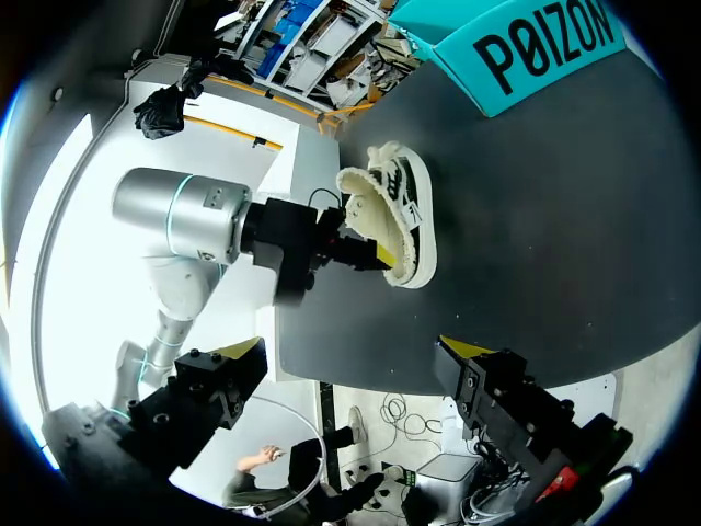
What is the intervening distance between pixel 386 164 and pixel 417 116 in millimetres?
185

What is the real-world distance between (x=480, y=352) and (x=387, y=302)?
30.2cm

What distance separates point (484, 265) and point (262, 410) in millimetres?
1750

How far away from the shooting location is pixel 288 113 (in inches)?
76.87

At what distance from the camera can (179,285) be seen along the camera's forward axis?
232 mm

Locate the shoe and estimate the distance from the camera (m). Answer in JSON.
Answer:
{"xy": [399, 215], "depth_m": 0.288}

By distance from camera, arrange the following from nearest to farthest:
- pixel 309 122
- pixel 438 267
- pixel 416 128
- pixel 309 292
pixel 438 267 → pixel 416 128 → pixel 309 292 → pixel 309 122

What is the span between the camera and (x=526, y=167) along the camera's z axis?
220mm

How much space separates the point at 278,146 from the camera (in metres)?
1.424

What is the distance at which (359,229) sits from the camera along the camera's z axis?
345 mm

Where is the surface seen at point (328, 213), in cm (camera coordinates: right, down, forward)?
(-2.7, -5.1, 24.4)

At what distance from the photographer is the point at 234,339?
137.0 centimetres

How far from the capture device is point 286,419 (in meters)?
1.426

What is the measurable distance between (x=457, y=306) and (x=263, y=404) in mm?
1675

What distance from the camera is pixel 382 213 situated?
343 mm

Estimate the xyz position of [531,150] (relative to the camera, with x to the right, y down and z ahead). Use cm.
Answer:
(23.8, -14.6, 21.1)

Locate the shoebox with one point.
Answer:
(527, 49)

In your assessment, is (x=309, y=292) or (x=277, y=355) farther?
(x=277, y=355)
